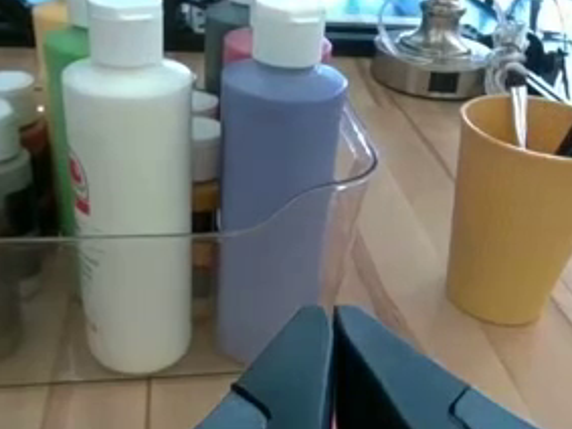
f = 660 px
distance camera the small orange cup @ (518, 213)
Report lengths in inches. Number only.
12.2
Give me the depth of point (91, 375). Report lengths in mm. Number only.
296
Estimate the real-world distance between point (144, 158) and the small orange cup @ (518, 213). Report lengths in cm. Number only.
17.7
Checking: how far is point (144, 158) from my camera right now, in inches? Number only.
9.6
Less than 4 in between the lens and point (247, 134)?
no
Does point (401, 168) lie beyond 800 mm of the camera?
no
